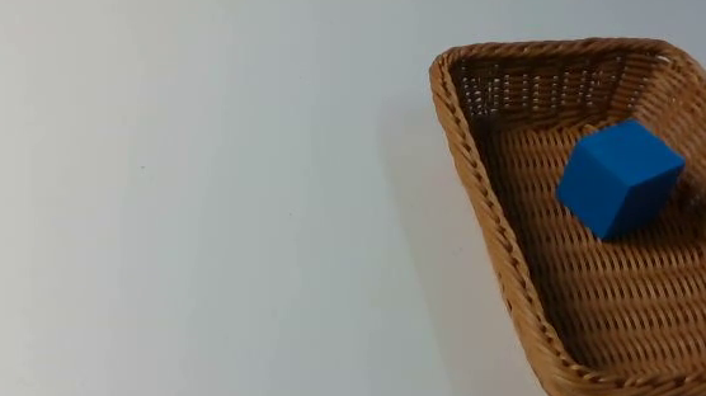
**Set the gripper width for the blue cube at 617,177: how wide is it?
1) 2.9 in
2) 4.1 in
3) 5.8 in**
1

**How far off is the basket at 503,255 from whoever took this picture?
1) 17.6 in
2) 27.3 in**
1

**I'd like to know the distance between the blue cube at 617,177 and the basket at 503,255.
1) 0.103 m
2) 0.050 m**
1

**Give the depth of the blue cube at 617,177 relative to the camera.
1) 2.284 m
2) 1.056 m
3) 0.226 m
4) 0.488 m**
4

